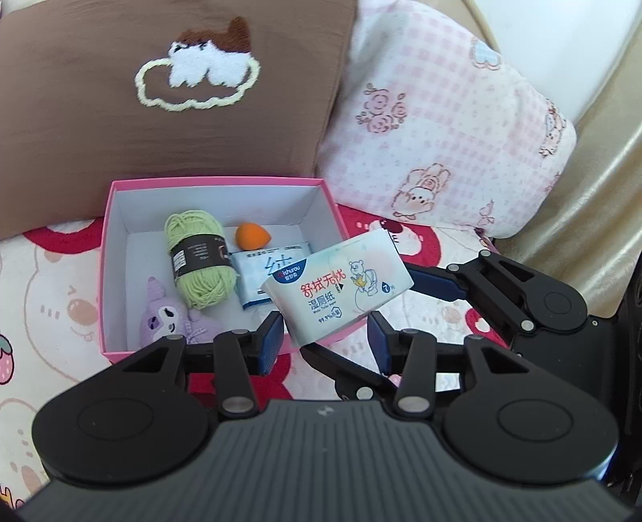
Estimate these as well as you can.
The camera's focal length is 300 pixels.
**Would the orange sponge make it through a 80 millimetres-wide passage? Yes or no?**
Yes.

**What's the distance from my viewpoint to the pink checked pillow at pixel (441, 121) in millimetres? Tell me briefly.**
437 millimetres from the camera.

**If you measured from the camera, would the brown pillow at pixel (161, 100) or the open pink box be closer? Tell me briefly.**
The open pink box is closest.

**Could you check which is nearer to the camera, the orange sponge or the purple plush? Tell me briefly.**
the purple plush

